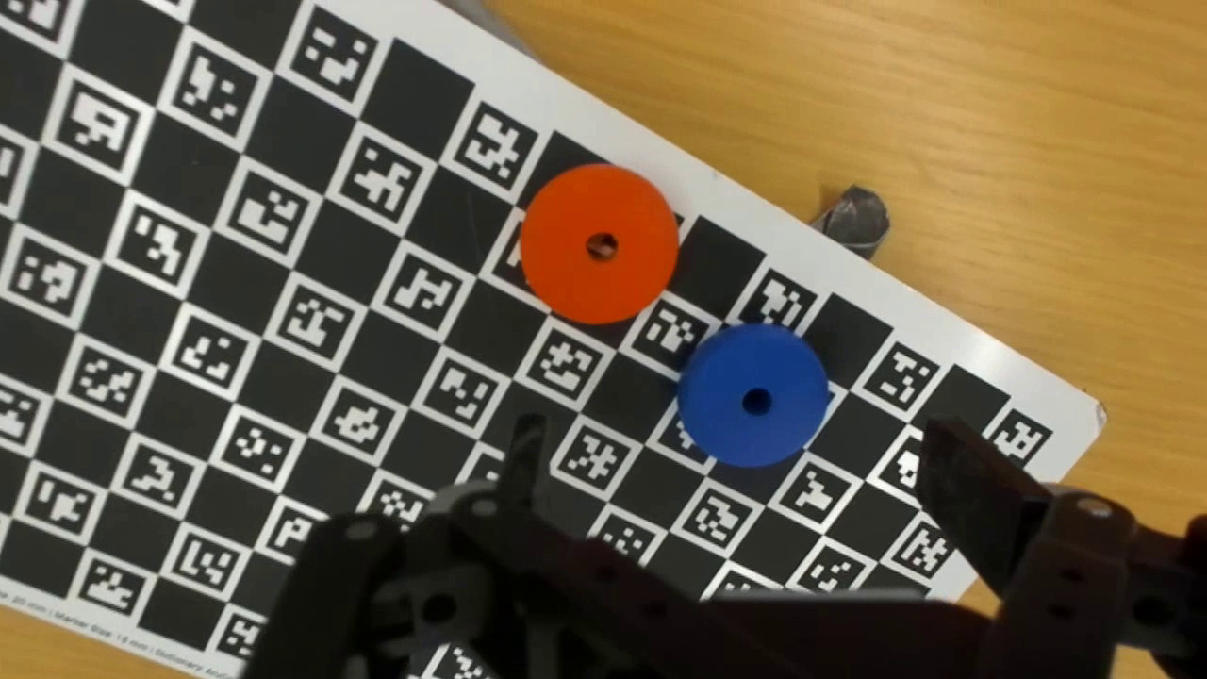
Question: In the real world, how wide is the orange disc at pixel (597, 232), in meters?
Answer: roughly 0.036 meters

